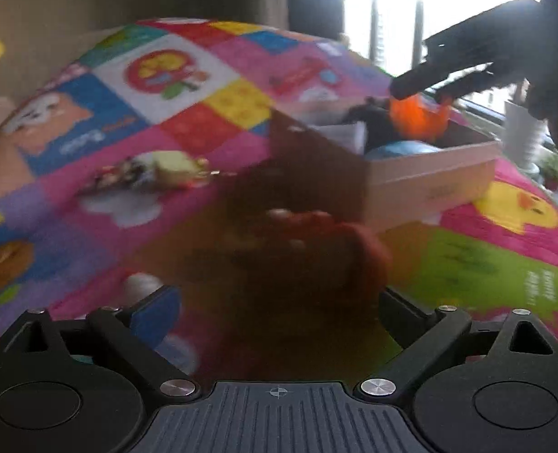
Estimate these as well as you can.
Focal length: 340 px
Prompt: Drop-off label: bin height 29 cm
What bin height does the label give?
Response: The label gives a bin height of 29 cm.

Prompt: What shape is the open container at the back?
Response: It is a rectangular box shape.

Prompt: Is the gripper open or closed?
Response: It is open.

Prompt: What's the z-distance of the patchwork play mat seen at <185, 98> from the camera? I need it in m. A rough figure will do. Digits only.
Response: 0.50

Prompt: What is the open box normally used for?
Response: Holding or storing things.

